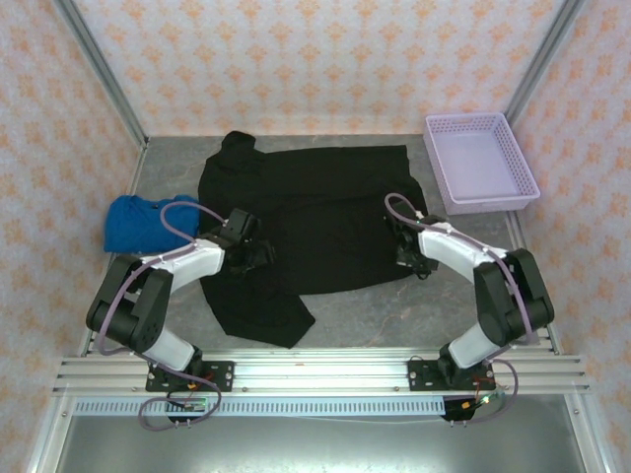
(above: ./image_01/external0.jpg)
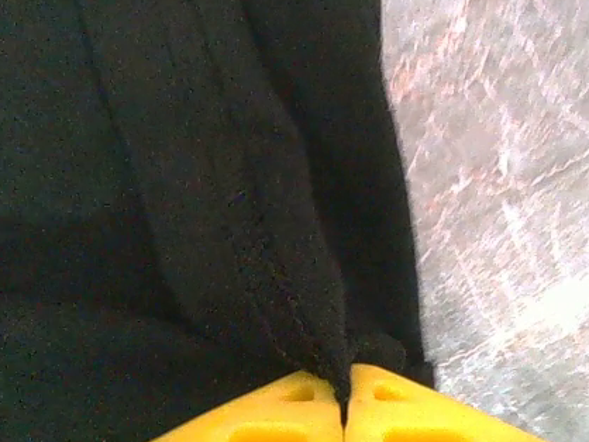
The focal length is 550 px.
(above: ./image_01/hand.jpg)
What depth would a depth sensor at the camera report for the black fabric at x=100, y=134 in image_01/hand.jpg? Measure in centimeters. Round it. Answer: 12 cm
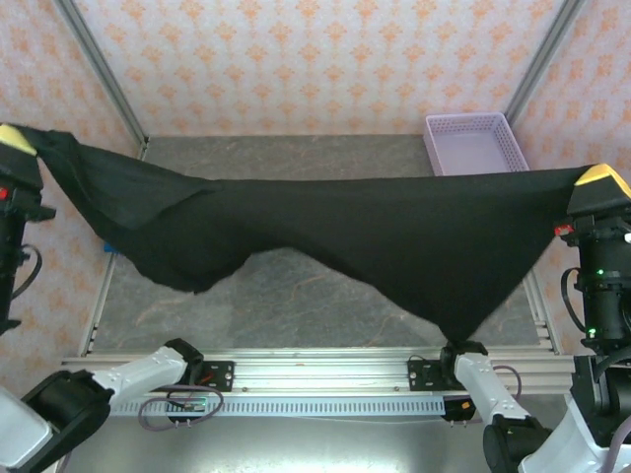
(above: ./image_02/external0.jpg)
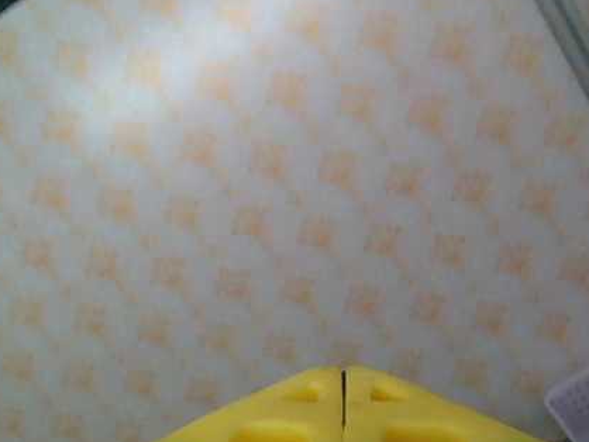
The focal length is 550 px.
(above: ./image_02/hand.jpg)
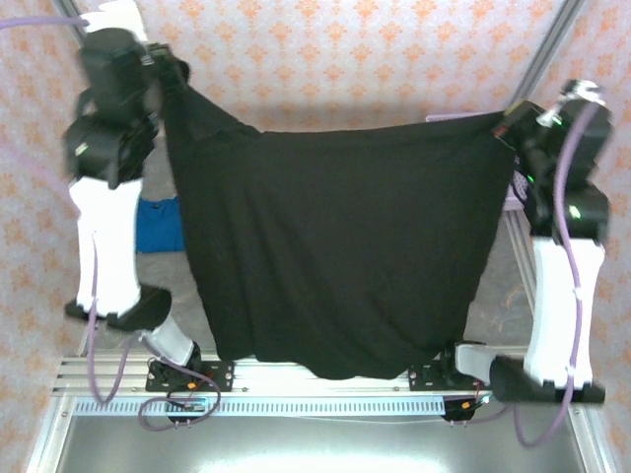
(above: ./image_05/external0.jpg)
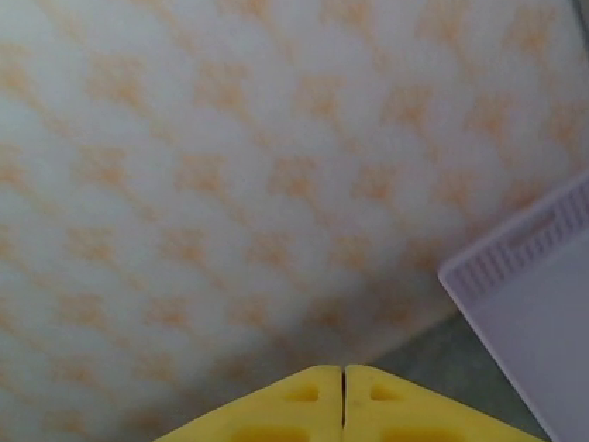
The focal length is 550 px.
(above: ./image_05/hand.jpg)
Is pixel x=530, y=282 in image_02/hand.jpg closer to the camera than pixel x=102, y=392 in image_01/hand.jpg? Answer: no
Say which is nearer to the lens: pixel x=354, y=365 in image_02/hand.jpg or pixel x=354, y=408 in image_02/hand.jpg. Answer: pixel x=354, y=408 in image_02/hand.jpg
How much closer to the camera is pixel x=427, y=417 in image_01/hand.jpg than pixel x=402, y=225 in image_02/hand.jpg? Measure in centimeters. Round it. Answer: 69 cm
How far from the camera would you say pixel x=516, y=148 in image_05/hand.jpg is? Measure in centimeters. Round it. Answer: 60 cm
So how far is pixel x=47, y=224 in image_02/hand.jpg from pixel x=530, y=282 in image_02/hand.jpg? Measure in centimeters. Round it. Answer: 69 cm
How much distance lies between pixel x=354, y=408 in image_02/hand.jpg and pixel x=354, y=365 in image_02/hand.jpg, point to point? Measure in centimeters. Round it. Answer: 78 cm
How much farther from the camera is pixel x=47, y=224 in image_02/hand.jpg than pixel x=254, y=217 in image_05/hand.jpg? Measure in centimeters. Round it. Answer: 20 cm
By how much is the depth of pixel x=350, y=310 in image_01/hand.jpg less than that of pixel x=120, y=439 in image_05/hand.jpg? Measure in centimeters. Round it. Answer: 65 cm
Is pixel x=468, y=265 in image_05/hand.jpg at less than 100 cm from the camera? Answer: yes
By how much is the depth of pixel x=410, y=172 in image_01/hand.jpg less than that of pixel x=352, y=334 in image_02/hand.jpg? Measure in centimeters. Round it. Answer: 68 cm
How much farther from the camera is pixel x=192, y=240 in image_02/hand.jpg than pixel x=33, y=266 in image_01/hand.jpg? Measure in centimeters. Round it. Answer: 68 cm
